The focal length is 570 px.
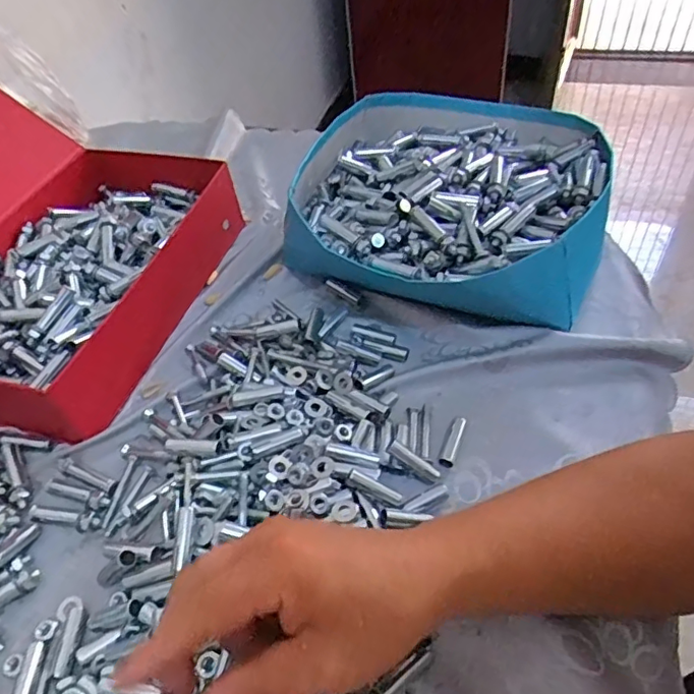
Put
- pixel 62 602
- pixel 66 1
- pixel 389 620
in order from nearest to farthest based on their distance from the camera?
1. pixel 389 620
2. pixel 62 602
3. pixel 66 1

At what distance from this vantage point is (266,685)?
245 millimetres

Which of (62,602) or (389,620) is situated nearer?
(389,620)

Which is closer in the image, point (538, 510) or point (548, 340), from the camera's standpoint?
point (538, 510)

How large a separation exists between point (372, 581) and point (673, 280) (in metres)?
1.583

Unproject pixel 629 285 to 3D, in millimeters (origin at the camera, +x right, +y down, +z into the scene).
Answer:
(258, -56, 523)

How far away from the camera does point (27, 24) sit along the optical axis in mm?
1055

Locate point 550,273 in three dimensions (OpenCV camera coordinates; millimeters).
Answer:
(157, -57, 443)

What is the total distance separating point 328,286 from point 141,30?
91.8cm

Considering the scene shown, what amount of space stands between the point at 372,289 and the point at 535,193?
166 mm

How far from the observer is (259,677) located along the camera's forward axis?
0.246 m

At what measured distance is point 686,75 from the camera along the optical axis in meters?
2.314

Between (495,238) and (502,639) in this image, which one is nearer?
(502,639)

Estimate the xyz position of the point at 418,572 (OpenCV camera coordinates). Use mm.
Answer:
(34, 106, 268)

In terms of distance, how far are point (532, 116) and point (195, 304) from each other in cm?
39.5

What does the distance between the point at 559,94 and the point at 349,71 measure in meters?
0.998

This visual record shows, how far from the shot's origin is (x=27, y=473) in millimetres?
436

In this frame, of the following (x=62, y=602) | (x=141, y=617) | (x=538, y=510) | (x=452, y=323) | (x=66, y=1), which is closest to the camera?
(x=538, y=510)

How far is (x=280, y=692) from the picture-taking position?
0.804 ft

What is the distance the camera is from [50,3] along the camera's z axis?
104.5 cm

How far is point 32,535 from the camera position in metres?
0.401

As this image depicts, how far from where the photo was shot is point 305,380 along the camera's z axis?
1.488ft

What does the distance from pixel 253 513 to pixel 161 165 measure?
0.398 m
